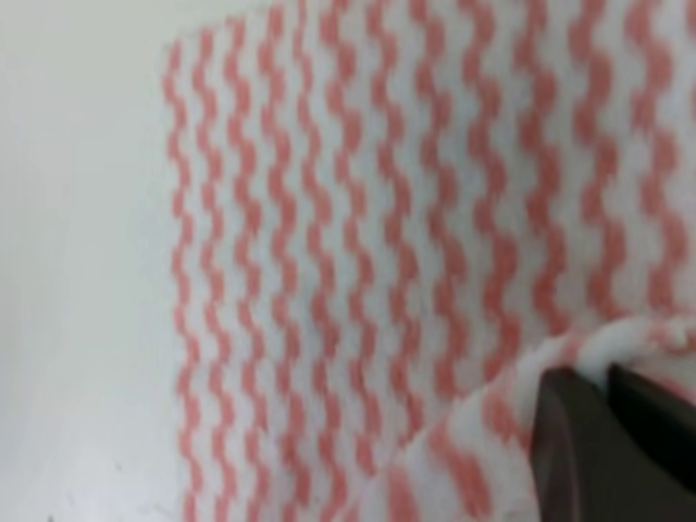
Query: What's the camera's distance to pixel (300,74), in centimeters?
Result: 22.1 cm
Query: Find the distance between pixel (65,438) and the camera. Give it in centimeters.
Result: 27.7 cm
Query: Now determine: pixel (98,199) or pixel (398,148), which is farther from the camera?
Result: Pixel (98,199)
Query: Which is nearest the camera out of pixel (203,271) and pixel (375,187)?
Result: Pixel (375,187)
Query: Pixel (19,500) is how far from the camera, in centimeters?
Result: 28.9 cm
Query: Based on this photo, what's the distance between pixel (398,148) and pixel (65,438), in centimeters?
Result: 18.5 cm
